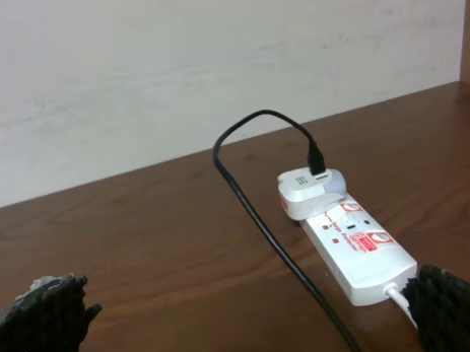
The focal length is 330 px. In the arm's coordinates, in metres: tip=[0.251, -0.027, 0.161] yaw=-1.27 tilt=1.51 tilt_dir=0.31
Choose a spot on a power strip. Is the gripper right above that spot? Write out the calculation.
Power strip: pixel (372, 265)
Where the gripper would land: below the picture
Gap right in the picture ≈ 0.082 m
Gap up in the picture ≈ 0.143 m
Picture right, in the arm's axes = (cos(yaw), sin(yaw)) = (cos(-1.27), sin(-1.27)) = (0.296, -0.955)
Picture up, in the arm's axes = (-sin(yaw), cos(yaw)) = (0.955, 0.296)
Move = gap right · picture right + gap up · picture up = 0.082 · (0.296, -0.955) + 0.143 · (0.955, 0.296) = (0.161, -0.036) m
New position = tip + move = (0.251, -0.027) + (0.161, -0.036) = (0.412, -0.063) m
Length of the move = √(0.161² + (-0.036)²) = 0.165 m
Lined up (within 0.02 m)? 0.165 ≥ 0.02, so no
